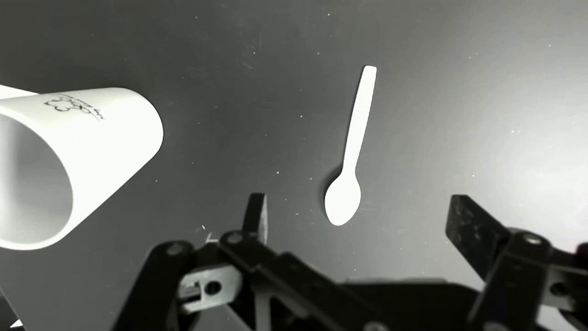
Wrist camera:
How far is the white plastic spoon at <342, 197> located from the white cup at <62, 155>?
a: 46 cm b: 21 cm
b
